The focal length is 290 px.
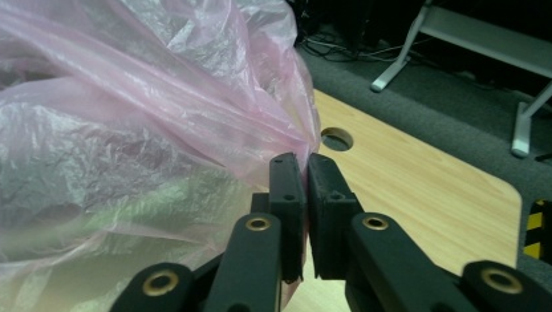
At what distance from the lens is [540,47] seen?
146.8 cm

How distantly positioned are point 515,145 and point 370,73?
0.840 meters

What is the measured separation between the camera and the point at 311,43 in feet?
6.363

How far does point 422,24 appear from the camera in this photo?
1.651 metres

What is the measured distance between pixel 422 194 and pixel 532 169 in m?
1.445

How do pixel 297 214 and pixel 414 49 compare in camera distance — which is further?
pixel 414 49

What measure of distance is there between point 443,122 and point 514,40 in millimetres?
560

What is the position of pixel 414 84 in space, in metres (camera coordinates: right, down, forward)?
(0.844, -0.436, 1.748)

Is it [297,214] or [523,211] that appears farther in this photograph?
[523,211]

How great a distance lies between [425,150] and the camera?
0.426 metres

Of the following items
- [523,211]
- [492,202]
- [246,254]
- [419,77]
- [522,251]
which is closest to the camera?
[246,254]

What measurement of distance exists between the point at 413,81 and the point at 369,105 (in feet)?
1.422

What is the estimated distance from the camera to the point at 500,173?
4.379 ft

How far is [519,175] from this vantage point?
4.375 feet

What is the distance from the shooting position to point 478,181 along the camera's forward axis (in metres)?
0.399

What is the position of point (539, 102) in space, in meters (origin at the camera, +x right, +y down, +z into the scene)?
(1.417, -0.286, 1.539)

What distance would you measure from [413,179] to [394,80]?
1552 millimetres

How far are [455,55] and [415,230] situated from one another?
6.341 ft

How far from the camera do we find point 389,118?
1.511 m

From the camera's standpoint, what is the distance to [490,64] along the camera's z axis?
5.775 feet

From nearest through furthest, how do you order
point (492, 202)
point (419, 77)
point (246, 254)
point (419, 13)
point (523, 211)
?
1. point (246, 254)
2. point (492, 202)
3. point (523, 211)
4. point (419, 13)
5. point (419, 77)

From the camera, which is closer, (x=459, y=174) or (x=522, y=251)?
(x=459, y=174)

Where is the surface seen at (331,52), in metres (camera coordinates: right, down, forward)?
(0.362, -0.681, 1.896)
